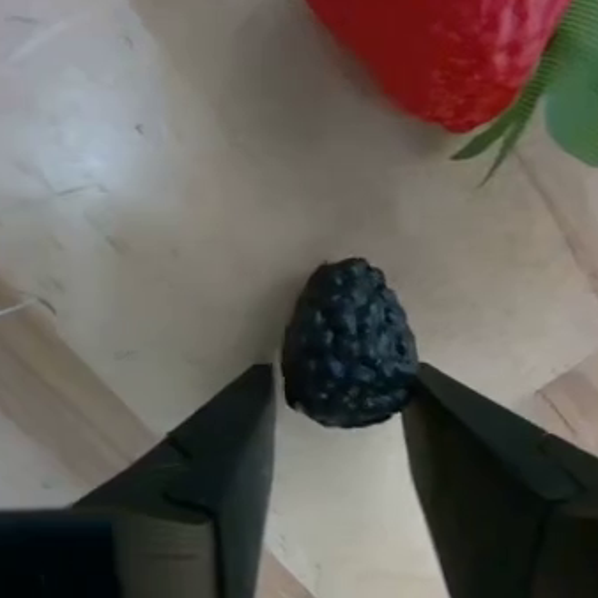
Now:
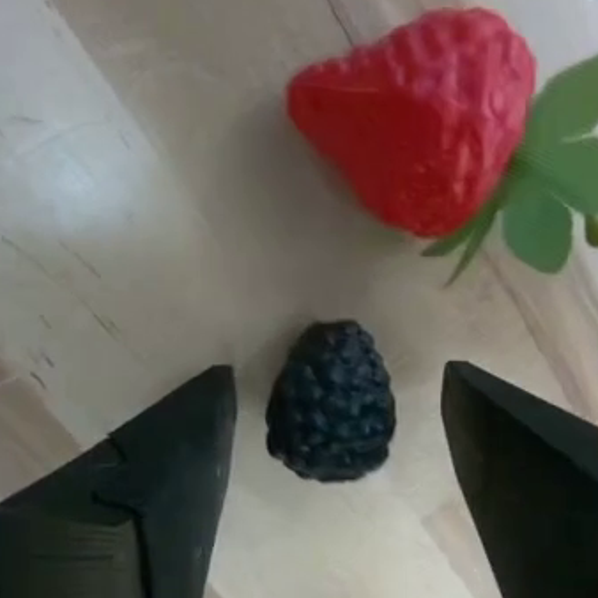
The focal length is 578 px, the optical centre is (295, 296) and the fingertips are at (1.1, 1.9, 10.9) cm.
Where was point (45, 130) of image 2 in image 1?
[41, 30]
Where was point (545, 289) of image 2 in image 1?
[583, 194]
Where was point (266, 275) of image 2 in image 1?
[285, 188]
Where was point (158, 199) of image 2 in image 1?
[168, 106]
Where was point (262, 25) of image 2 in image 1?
out of view
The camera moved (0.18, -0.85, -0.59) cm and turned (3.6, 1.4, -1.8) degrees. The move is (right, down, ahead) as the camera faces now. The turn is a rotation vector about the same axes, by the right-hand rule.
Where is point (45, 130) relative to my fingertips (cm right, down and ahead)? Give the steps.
Match in image 1: (41, 30)
Lens distortion: small
Corrected for the turn = (41, 30) rotated by (-3.6, -1.4, 1.8) degrees = (39, 62)
Shift in y = 62 - 130 = -68 px
Pixels from centre = 62 - 296 = -234 px
Depth = (focal length × move down - pixels from centre × move ahead) / shift = (578 × (-0.85) - (-234) × (-0.59)) / (-68) = (-491.3 - 138.06) / (-68) = -629.36 / (-68) = 9.3 cm
Right of the camera = (x - centre x) × depth / focal length = (45 - 295) × 9.3 / 578 = -4.0 cm
Down from the camera = (y - centre y) × depth / focal length = (130 - 296) × 9.3 / 578 = -2.7 cm
Offset = (right, down, depth) - fingertips = (-4.0, -2.7, 9.3) - (1.1, 1.9, 10.9) = (-5.1, -4.6, -1.6) cm
Between the fingers? no
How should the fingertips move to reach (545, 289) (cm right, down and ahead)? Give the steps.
Match in image 1: (583, 194)
Lens distortion: small
Corrected for the turn = (583, 194) rotated by (-3.6, -1.4, 1.8) degrees = (566, 241)
Shift in y = 241 - 289 = -48 px
Pixels from centre = 241 - 296 = -55 px
Depth = (focal length × move down - pixels from centre × move ahead) / shift = (578 × (-0.85) - (-55) × (-0.59)) / (-48) = (-491.3 - 32.45) / (-48) = -523.75 / (-48) = 10.9 cm
Right of the camera = (x - centre x) × depth / focal length = (545 - 295) × 10.9 / 578 = 4.7 cm
Down from the camera = (y - centre y) × depth / focal length = (289 - 296) × 10.9 / 578 = -0.1 cm
Offset = (right, down, depth) - fingertips = (4.7, -0.1, 10.9) - (1.1, 1.9, 10.9) = (3.6, -2.0, 0.0) cm
Between the fingers? no
